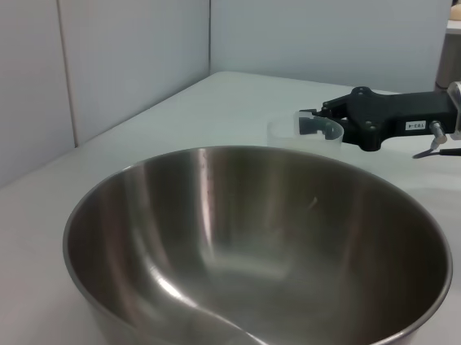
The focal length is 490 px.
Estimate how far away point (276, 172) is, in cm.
40.2
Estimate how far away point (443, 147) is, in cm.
59.5
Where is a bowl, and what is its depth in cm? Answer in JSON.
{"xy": [239, 251], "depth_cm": 40.4}
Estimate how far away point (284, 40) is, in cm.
86.7
